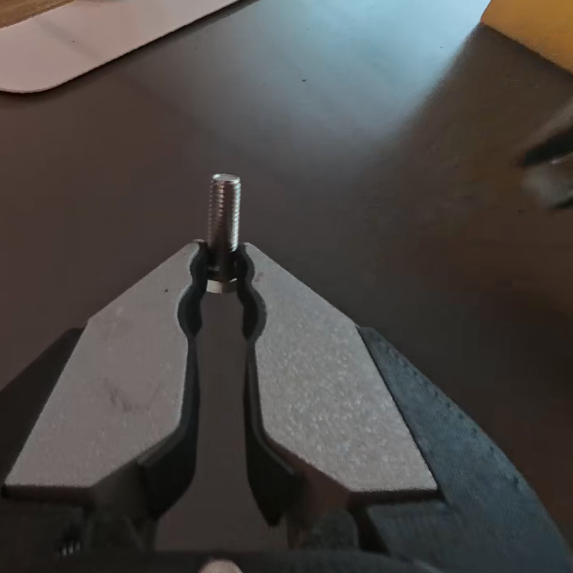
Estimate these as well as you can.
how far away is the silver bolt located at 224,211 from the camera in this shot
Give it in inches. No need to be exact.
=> 5 in.
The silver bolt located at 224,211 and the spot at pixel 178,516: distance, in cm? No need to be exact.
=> 10 cm.
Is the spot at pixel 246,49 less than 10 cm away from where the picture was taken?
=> No.
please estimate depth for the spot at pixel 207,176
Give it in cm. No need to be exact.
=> 22 cm.
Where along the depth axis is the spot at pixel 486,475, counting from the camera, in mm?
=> 71 mm.
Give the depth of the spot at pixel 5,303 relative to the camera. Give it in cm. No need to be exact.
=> 16 cm.
